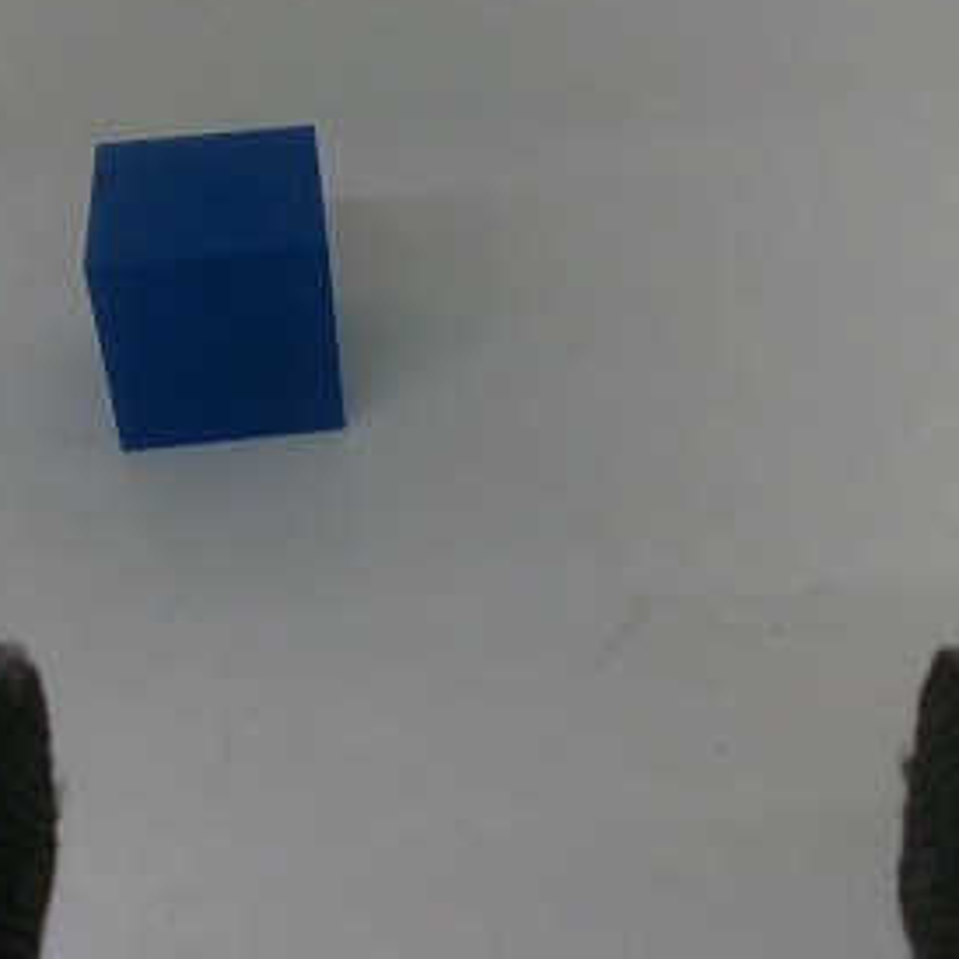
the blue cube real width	5.0 centimeters
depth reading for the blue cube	33.2 centimeters
